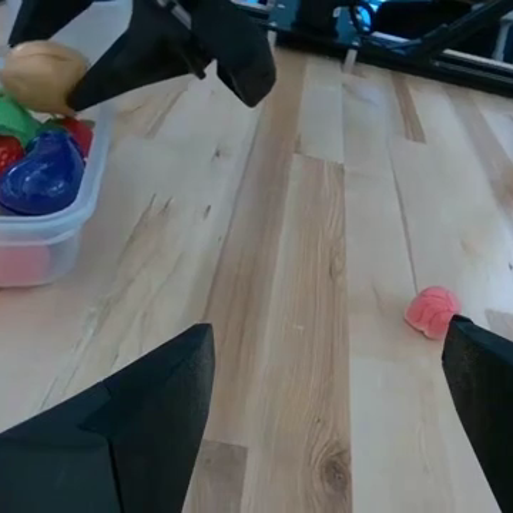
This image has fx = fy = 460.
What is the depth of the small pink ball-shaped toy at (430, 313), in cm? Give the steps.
True size ≈ 2.7 cm
Opposite edges: (420, 331), (445, 290)
Apparent size = √((445 − 420)² + (331 − 290)²) = 48 px
Depth = focal length × true size / apparent size = 460 × 2.7 / 48 = 25.9 cm
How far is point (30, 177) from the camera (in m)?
0.205
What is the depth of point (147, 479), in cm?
6.9
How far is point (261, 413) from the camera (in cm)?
20.4
